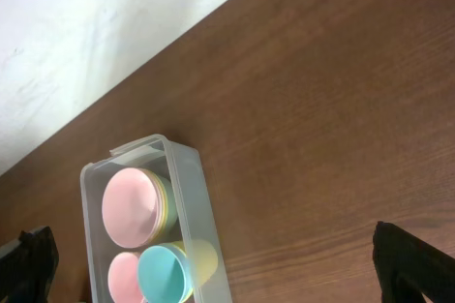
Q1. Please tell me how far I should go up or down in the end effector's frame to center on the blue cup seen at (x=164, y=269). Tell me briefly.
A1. Shift 0.258 m down to line up.

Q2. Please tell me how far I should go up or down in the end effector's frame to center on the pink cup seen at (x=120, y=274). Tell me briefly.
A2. Shift 0.309 m down to line up.

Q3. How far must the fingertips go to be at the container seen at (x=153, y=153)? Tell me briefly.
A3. About 0.409 m.

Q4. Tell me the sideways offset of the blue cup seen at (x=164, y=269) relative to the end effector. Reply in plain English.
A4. For the blue cup seen at (x=164, y=269): 0.056 m to the left.

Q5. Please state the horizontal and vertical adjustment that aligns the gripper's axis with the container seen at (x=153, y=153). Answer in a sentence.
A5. The gripper should go 0.087 m to the left and 0.171 m down.

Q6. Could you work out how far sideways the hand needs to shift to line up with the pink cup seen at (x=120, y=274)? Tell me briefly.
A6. About 0.127 m to the left, I think.

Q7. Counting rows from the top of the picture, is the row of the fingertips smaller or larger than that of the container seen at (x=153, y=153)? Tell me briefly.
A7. The row number is larger for the fingertips.

